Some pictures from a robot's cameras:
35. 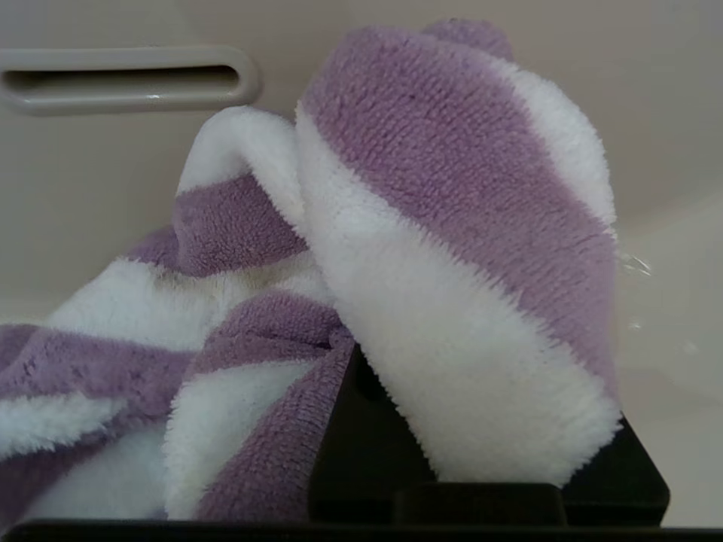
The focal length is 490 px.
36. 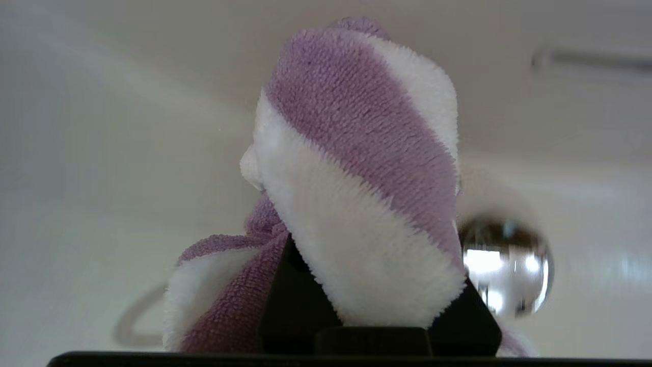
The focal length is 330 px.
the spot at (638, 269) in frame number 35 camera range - 19cm
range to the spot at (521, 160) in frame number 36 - 24cm
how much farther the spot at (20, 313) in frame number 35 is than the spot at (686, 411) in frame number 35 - 4cm
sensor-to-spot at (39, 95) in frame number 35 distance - 16cm
